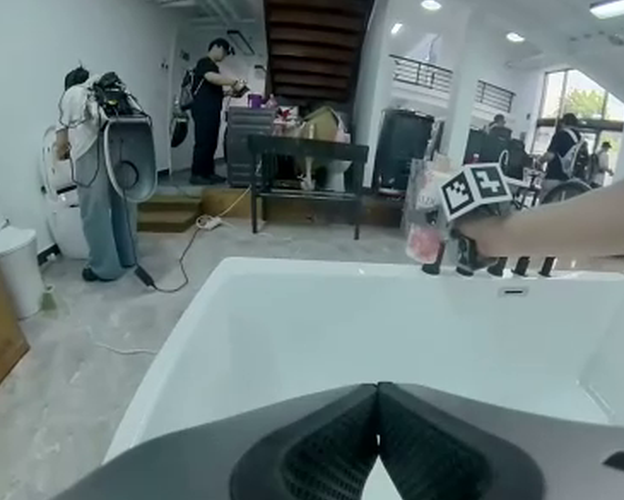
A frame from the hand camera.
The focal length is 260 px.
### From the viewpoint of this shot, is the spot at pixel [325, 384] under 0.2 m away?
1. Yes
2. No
2

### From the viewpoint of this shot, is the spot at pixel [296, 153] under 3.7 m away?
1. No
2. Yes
2

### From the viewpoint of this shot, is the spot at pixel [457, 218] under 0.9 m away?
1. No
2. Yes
2

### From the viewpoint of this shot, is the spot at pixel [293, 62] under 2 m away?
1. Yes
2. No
2

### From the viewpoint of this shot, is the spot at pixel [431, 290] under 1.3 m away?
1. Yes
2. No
1

